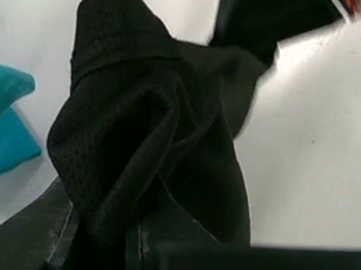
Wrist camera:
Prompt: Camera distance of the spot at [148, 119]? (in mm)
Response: approx. 114 millimetres

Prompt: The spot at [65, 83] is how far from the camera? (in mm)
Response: approx. 490 millimetres

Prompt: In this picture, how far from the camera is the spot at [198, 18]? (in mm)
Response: approx. 479 millimetres

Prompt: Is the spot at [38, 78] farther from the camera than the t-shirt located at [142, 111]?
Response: yes

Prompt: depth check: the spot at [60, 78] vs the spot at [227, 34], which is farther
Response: the spot at [60, 78]

